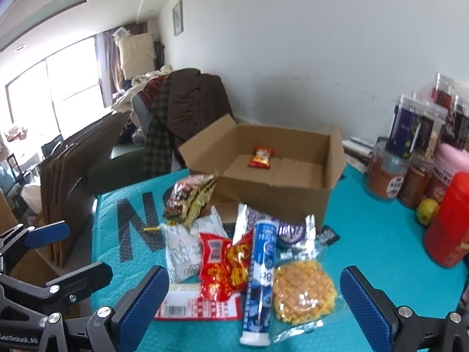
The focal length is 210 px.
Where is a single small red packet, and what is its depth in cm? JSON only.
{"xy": [261, 156], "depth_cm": 48.5}
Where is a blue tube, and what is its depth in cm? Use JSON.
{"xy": [261, 279], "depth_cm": 21.5}
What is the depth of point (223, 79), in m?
1.147
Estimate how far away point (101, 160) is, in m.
1.010
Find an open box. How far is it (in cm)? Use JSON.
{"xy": [276, 177], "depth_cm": 45.4}
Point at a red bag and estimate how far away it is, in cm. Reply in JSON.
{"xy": [225, 269], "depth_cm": 25.9}
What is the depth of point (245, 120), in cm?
112.2
